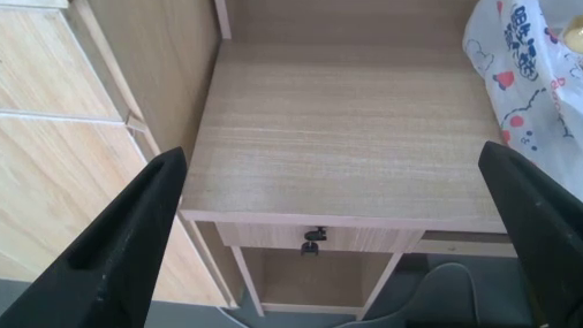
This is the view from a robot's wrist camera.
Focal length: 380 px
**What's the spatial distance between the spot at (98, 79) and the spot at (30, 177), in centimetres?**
25.3 cm

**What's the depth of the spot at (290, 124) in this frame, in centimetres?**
51.9 cm

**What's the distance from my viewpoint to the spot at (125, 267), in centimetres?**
8.4 cm

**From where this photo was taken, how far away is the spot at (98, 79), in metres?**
0.334 m

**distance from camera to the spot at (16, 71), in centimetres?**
33.7 cm

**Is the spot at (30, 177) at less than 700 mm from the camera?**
yes

